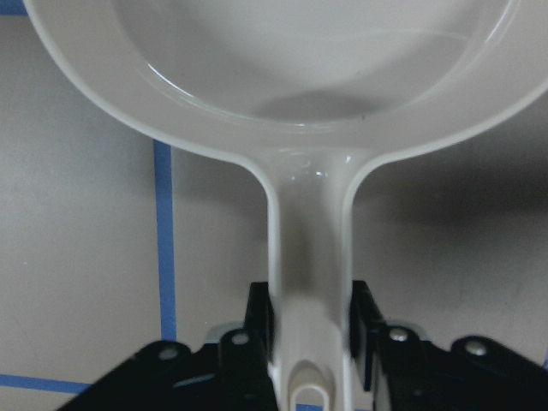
From the camera, how far is point (8, 82) in inches? Leave out the unit.

8.6

the depth at point (446, 222) in inches? Leave out the unit.

8.7

Say whether point (119, 306) is located less than 4 inches from the camera that shot this. (yes/no)

no

camera to point (138, 169) longer than camera to point (155, 32)? (yes/no)

yes

Estimate how far from the lens point (223, 219) is. In inches, please. Leave out the unit.

9.1

depth from camera for point (118, 32)
In inches, please. Leave out the unit.

6.9

